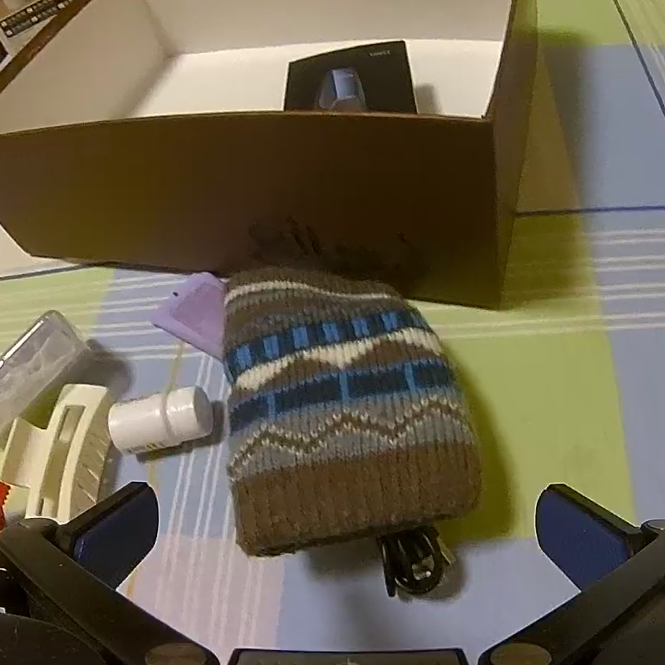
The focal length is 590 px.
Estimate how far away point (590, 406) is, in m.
0.247
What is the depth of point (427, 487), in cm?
19.2
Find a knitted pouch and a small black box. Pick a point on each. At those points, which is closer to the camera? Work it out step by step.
Knitted pouch: at (349, 409), depth ≈ 20.9 cm
Small black box: at (353, 75), depth ≈ 33.2 cm
Depths: 20.9 < 33.2
Closer: knitted pouch
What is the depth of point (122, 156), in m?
0.257
